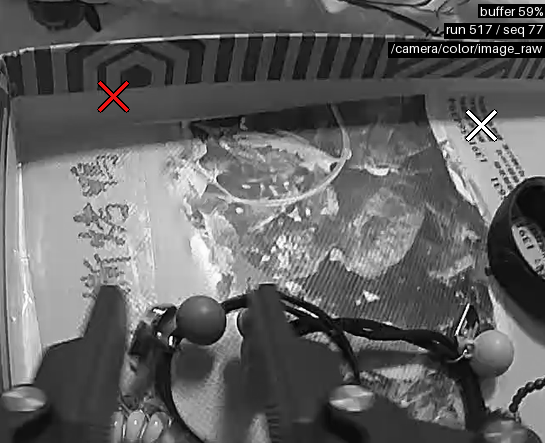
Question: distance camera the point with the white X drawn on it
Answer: about 22.5 centimetres

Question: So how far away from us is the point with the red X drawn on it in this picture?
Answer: about 16.5 centimetres

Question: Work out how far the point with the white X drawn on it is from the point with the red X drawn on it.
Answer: about 16.3 centimetres

